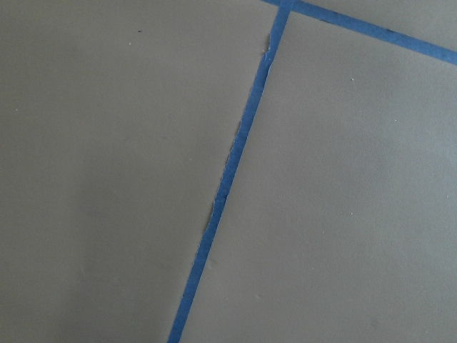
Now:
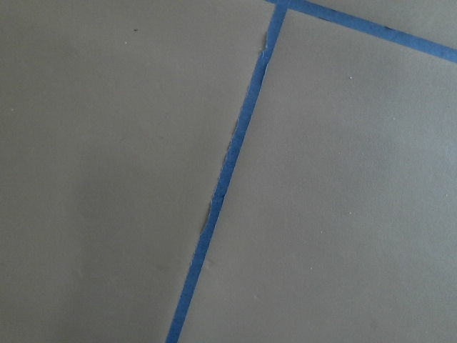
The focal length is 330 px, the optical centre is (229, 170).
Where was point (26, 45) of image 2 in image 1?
[30, 45]
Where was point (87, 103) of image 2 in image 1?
[91, 104]
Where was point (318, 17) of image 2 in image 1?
[320, 19]
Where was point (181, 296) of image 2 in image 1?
[183, 296]
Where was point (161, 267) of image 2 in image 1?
[164, 267]
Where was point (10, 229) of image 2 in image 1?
[13, 228]
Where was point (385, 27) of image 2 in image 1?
[387, 30]
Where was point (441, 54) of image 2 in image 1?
[442, 57]
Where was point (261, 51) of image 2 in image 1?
[264, 53]
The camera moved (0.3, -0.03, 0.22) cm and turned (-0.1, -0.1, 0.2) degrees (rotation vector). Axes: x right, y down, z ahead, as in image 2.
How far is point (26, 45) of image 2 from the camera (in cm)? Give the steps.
Match in image 1: (30, 45)
Lens distortion: small
With the camera's turn undone = (30, 45) rotated by (0.1, 0.1, -0.2) degrees = (30, 45)
Disparity in x = 30 − 26 = 4 px, too small to triangulate
Estimated depth ≈ 27.9 cm
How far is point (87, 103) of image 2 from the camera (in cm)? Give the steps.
Match in image 1: (91, 104)
Lens distortion: small
With the camera's turn undone = (91, 104) rotated by (0.1, 0.1, -0.2) degrees = (91, 104)
Disparity in x = 91 − 87 = 4 px, too small to triangulate
Estimated depth ≈ 28.0 cm
